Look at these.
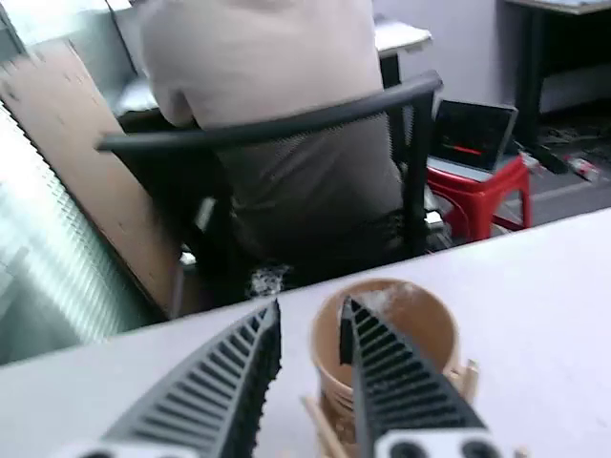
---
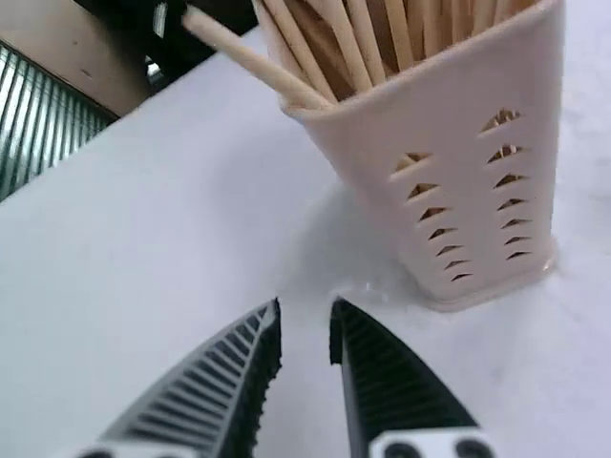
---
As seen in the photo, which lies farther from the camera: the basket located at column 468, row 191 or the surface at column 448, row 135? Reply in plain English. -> Given the basket located at column 468, row 191 and the surface at column 448, row 135, the farther one from the lens is the basket located at column 468, row 191.
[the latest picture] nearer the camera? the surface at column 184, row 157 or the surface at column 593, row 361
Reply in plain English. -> Out of the surface at column 184, row 157 and the surface at column 593, row 361, closest to the camera is the surface at column 593, row 361.
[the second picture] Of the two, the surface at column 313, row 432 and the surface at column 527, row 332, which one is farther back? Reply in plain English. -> From the camera's viewpoint, the farther of the surface at column 313, row 432 and the surface at column 527, row 332 is the surface at column 313, row 432.
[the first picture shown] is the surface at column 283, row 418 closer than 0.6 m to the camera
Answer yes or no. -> Yes
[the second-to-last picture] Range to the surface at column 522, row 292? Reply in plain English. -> The surface at column 522, row 292 sits 0.443 m from the camera.
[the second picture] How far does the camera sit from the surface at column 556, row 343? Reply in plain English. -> Along the camera's viewing axis, the surface at column 556, row 343 is 0.195 m out.
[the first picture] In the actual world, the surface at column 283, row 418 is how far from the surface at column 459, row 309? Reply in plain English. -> A straight line from the surface at column 283, row 418 to the surface at column 459, row 309 would be 0.207 m long.
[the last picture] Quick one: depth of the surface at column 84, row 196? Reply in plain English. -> The photo places the surface at column 84, row 196 at a depth of 0.480 m.
